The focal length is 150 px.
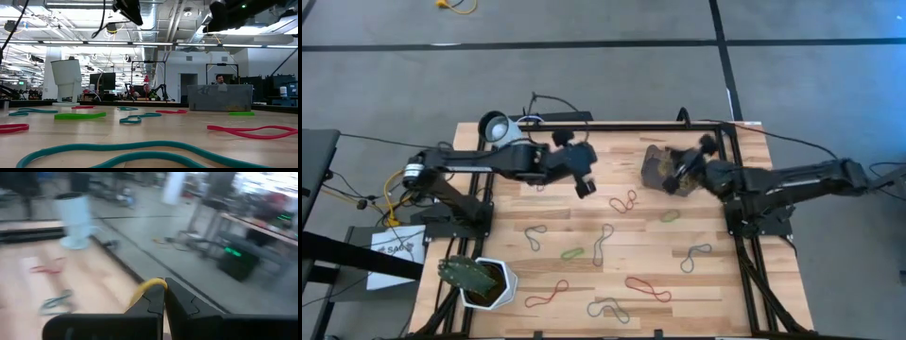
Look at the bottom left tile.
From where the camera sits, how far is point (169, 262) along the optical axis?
2.494m

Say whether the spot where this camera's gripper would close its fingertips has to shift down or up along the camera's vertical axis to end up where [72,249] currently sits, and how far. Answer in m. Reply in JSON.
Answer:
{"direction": "up", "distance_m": 0.046}

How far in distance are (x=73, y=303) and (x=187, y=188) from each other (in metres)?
5.230

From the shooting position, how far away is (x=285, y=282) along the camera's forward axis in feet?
9.510

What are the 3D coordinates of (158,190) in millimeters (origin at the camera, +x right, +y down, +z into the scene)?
(318, -2318, 5291)

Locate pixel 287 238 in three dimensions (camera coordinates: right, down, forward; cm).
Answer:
(197.4, -26.6, 213.8)

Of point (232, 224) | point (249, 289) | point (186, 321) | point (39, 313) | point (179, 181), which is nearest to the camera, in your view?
point (186, 321)

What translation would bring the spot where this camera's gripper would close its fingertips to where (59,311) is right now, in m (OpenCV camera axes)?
(-0.226, 0.111, 0.249)

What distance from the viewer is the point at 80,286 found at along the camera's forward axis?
1.442ft

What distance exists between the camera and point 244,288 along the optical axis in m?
2.348

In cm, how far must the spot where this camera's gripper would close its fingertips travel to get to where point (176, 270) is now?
227.0

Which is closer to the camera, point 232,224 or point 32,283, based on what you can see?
point 32,283

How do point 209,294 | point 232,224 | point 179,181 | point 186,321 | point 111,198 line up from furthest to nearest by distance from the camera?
point 179,181, point 111,198, point 232,224, point 209,294, point 186,321

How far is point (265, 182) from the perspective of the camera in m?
2.872

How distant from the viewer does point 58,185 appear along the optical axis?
364.7 cm

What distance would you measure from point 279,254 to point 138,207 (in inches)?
140.82

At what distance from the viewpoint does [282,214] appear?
243.7 cm

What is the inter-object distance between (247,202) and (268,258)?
1.074 metres

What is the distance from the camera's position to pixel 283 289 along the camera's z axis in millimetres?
2612

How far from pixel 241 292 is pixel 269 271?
1.296 meters

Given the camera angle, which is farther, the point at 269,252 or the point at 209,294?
the point at 269,252

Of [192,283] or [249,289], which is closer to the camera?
[192,283]

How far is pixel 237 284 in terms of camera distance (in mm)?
2411

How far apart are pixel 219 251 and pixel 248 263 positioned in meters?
0.678

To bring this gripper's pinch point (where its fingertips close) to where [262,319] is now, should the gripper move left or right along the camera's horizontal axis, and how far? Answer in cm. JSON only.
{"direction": "right", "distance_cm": 1.7}

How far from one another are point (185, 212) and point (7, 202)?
434.6cm

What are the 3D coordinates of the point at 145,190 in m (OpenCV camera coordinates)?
(-0.138, -2.298, 5.246)
